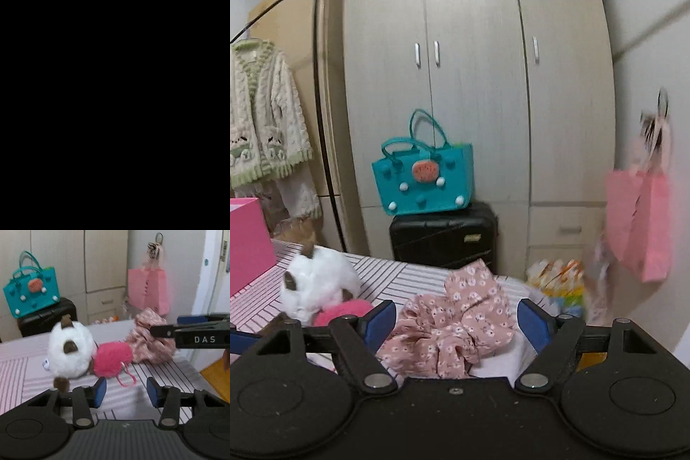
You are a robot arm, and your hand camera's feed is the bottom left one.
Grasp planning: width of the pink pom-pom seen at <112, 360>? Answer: 57 mm
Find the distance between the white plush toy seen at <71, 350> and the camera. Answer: 171 mm
